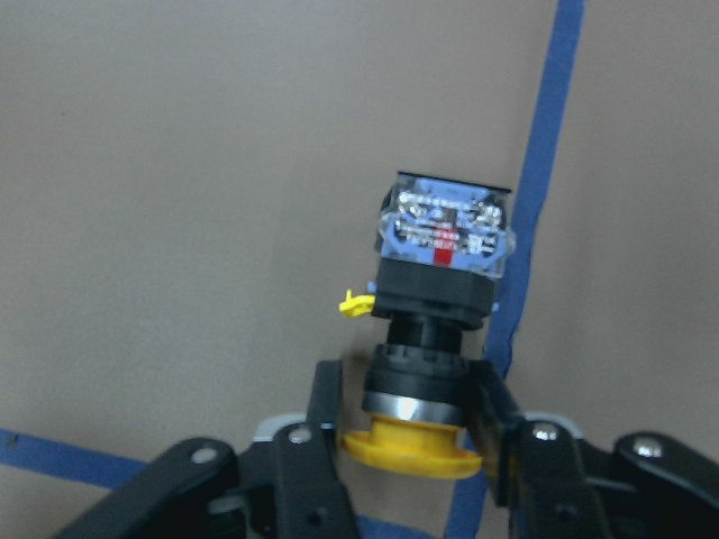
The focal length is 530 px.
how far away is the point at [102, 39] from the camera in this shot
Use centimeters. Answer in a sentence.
The z-distance from the camera to the point at [102, 39] is 18.0 cm.

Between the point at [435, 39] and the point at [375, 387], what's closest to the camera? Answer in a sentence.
Of the point at [435, 39] and the point at [375, 387], the one in front from the camera's view is the point at [375, 387].

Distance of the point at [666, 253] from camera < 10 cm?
no

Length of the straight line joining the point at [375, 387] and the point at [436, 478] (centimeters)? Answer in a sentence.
The distance of the point at [375, 387] from the point at [436, 478] is about 4.7 cm.

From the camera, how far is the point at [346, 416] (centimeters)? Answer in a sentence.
Seen from the camera, the point at [346, 416] lies at a depth of 16.4 cm.

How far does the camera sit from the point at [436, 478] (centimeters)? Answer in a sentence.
Seen from the camera, the point at [436, 478] lies at a depth of 16.2 cm.

